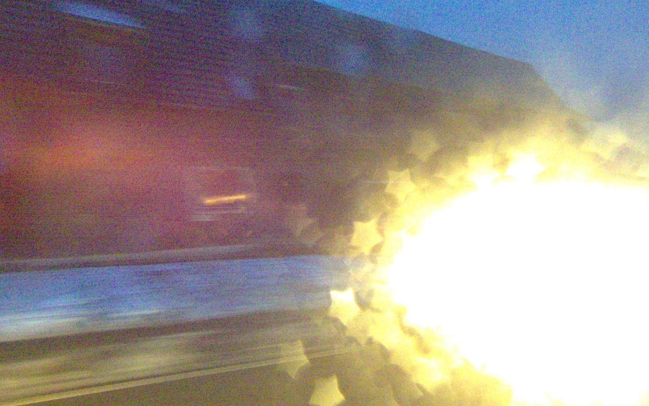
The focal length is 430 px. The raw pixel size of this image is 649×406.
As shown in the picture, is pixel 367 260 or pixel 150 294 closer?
pixel 150 294

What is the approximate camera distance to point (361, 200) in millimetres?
15427

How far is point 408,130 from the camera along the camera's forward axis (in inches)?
656

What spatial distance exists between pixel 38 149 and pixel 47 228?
179 centimetres

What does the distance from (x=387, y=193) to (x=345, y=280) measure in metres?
8.01

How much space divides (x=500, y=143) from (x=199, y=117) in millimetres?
13995

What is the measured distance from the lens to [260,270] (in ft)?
32.1

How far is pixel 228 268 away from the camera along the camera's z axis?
9.91 metres

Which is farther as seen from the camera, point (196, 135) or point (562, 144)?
point (562, 144)

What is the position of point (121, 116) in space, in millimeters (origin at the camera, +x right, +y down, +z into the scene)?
(-5152, -2100, 11156)

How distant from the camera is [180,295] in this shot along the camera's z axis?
7.38 meters

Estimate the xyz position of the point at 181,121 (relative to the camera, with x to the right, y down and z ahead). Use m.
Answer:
(-3.94, -2.14, 12.02)

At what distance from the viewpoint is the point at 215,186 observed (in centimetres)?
1259

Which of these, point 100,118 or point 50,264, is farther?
point 100,118

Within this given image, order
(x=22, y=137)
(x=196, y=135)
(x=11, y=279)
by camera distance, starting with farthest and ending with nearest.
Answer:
(x=196, y=135) → (x=22, y=137) → (x=11, y=279)

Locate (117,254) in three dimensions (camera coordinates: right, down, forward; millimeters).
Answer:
(-5327, 1287, 11143)

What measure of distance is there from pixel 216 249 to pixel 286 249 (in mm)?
2138

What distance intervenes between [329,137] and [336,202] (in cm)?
216

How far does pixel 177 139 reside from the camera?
11948 mm

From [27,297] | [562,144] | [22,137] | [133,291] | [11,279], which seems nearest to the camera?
[27,297]

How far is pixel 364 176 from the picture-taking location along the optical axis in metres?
15.5

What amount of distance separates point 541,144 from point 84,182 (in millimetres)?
20366

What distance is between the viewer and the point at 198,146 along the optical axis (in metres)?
12.3
